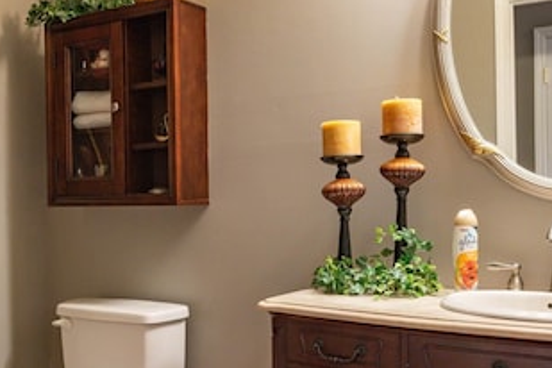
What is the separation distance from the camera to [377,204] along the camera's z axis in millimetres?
2084

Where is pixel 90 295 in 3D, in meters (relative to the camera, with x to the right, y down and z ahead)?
(-0.69, 0.41, 2.62)

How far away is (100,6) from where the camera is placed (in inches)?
93.8

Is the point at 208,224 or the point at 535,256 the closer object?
the point at 535,256

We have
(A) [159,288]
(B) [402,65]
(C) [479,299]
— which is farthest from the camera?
(A) [159,288]

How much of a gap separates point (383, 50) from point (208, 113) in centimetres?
60

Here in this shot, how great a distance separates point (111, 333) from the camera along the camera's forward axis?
2283 millimetres

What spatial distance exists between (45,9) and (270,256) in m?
1.15

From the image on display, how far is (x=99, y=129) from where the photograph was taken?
94.5 inches

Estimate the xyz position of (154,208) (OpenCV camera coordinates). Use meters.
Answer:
(-0.42, 0.08, 2.48)

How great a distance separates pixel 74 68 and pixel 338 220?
1055mm

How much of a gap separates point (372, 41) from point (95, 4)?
3.08 ft

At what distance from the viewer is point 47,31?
2.47 m

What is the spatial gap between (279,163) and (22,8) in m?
1.20

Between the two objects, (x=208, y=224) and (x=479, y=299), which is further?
(x=208, y=224)

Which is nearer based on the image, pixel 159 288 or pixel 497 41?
pixel 497 41

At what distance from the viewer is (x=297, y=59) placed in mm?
2221

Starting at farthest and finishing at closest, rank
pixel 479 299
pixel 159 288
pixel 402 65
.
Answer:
pixel 159 288
pixel 402 65
pixel 479 299

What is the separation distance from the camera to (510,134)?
191 centimetres

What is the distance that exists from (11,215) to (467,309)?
5.57 feet

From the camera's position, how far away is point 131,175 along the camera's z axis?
2.31 m

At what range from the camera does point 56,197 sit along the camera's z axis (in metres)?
2.44

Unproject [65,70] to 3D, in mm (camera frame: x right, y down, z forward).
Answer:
(-728, -393, 2443)
